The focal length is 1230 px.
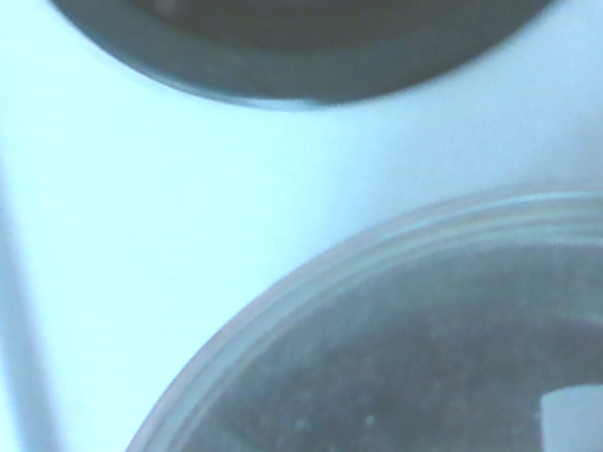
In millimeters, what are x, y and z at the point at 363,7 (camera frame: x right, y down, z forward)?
(16, -56, 315)

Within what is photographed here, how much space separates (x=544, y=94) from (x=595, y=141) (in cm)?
1.8

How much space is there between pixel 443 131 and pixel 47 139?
0.345 ft

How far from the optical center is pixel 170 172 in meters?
0.33

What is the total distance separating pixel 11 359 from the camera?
32.9cm

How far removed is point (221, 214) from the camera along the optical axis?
0.32 metres

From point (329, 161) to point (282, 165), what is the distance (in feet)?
0.04

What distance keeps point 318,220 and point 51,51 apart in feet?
0.28

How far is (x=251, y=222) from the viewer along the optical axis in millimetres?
323

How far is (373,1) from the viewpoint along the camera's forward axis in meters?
0.31

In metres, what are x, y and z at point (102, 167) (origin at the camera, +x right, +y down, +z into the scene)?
(-0.053, -0.016, 0.330)

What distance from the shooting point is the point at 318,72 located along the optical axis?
314 millimetres

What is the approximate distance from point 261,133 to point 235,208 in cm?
2.1

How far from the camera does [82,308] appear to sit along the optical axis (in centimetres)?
32.9

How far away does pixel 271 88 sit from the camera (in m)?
0.31

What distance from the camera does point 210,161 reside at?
0.33 m

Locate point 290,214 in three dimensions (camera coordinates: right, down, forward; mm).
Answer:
(-3, -3, 322)

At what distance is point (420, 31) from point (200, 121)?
62 millimetres
